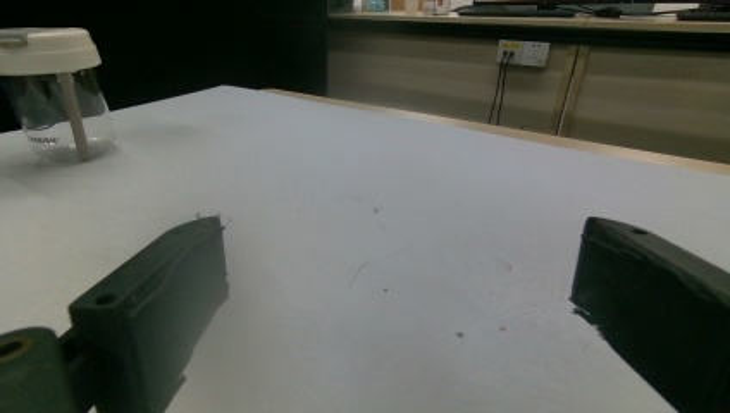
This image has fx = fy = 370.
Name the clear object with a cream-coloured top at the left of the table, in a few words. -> A plastic cup or jar
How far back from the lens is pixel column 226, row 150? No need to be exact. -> Roughly 393 millimeters.
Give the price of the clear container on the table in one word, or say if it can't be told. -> Unknown
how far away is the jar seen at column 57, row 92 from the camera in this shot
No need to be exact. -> Roughly 327 millimeters.
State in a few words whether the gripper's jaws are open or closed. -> They are open
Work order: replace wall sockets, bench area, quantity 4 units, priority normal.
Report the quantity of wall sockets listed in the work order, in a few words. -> 4 units
